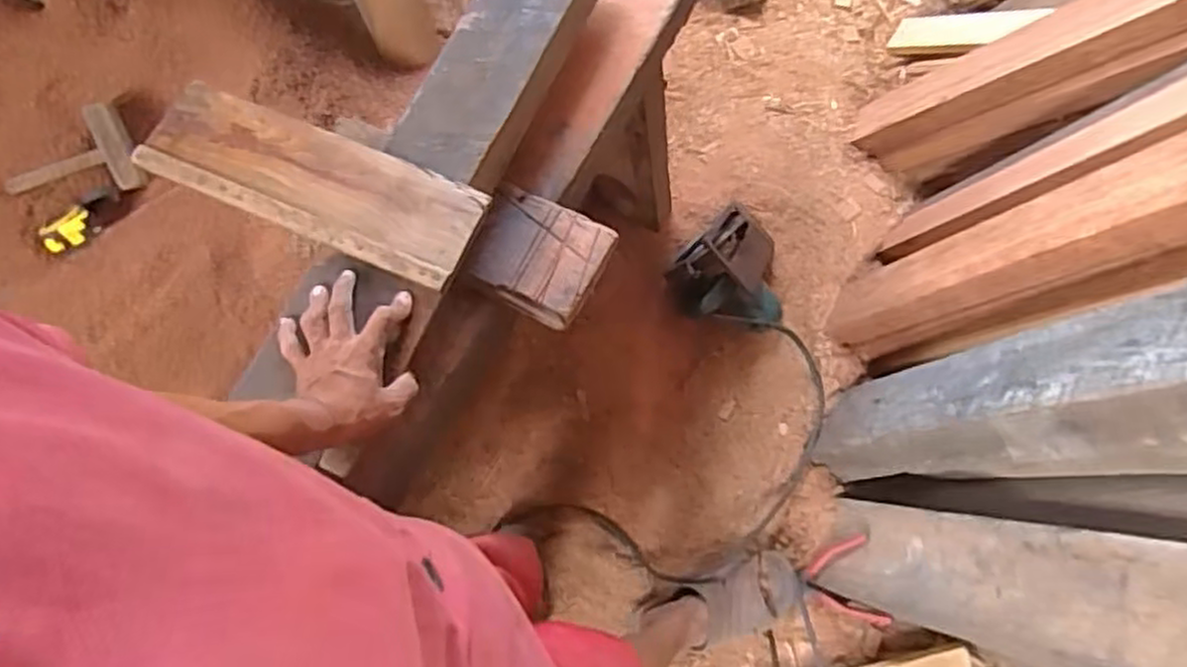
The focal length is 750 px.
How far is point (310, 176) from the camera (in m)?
0.798
